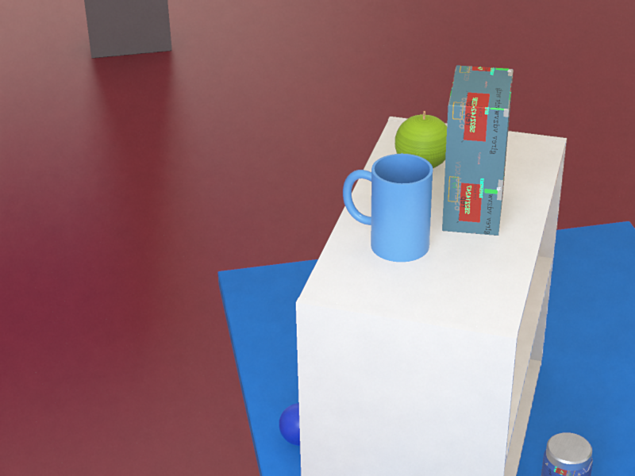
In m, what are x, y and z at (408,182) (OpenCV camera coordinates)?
(0.102, -0.062, 1.387)

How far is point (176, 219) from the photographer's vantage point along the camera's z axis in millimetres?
3731

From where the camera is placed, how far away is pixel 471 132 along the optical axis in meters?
1.345

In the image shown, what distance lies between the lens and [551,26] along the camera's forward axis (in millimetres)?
4841

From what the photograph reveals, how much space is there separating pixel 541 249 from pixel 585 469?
320 millimetres

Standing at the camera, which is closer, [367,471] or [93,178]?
[367,471]

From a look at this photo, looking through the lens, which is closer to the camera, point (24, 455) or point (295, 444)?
point (295, 444)

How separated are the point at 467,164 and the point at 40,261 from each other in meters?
2.395

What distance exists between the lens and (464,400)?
132.1cm

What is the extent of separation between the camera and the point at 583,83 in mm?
4432

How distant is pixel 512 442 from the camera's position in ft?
5.425

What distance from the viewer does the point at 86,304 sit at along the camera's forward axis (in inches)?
133.22

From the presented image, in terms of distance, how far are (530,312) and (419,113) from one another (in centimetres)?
272.4

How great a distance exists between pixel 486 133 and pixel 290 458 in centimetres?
55.4

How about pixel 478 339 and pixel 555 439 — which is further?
pixel 555 439

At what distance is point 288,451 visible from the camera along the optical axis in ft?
5.445

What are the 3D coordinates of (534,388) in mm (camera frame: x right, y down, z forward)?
(305, 212, 1743)
